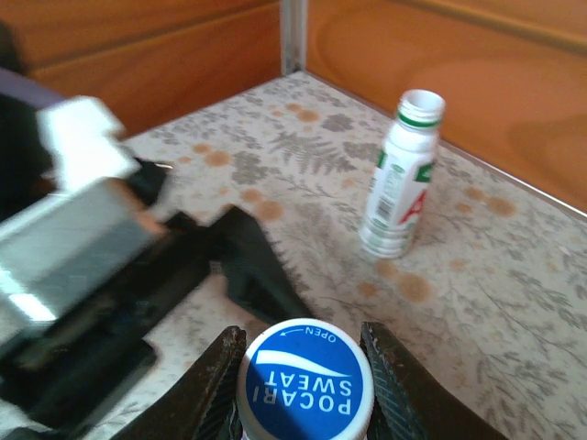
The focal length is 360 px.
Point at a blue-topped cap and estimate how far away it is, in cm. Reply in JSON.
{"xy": [304, 373], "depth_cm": 7.6}
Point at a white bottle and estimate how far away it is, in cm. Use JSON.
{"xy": [400, 182], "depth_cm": 34.9}
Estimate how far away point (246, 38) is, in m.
0.74
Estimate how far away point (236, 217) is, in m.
0.18
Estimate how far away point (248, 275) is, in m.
0.17
